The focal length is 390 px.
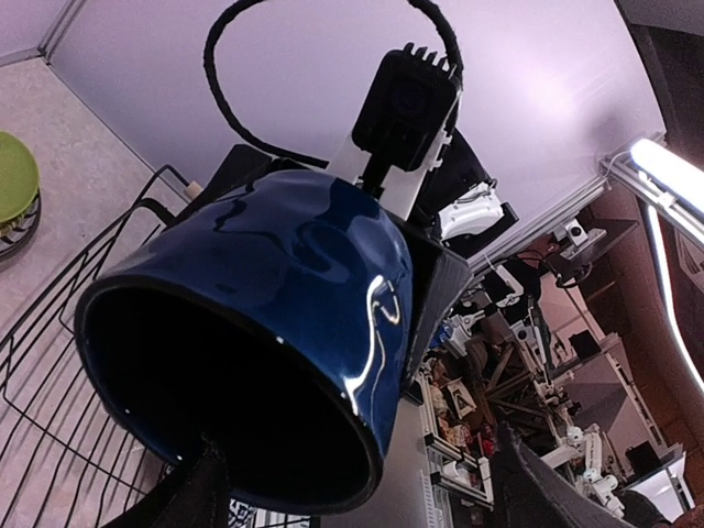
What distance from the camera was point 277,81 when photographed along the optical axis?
64.2 cm

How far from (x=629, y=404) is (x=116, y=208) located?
404.3 centimetres

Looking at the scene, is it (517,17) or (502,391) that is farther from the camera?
(502,391)

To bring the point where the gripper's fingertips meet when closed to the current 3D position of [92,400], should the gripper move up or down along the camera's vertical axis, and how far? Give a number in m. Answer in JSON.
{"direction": "down", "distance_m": 0.099}

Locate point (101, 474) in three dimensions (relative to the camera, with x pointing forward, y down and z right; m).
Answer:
(0.301, 0.216, -0.259)

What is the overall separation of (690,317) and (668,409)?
3.737ft

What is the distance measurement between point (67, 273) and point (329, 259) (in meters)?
0.470

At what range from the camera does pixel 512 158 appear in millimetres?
726

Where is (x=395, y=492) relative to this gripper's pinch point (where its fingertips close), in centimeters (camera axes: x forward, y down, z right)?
(59.4, 40.7, 8.4)

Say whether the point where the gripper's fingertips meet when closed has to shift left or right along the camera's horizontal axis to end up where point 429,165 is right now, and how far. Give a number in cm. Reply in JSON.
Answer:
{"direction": "right", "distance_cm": 3.5}

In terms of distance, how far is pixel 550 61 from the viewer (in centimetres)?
61.2

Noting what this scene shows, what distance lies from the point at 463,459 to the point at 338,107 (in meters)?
0.960

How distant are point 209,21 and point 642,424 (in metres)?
4.028

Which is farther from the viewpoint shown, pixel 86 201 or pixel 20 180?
pixel 86 201

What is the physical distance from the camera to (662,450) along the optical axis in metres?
2.254

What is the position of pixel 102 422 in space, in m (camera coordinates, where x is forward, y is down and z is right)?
(0.338, 0.172, -0.272)

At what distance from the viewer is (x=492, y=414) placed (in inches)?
136.06

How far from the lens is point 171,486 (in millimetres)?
68

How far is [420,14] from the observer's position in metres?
0.577

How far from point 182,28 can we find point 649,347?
5.019 m

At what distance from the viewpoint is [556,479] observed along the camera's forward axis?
65mm

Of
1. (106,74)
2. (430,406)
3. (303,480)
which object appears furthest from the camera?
(430,406)

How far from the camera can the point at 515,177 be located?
2.452ft

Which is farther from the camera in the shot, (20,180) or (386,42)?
(386,42)

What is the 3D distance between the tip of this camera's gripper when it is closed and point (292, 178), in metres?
0.082

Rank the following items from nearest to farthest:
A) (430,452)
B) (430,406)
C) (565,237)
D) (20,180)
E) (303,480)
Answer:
(303,480) < (20,180) < (565,237) < (430,452) < (430,406)

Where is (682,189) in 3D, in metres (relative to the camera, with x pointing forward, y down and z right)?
(0.496, -0.131, 0.573)
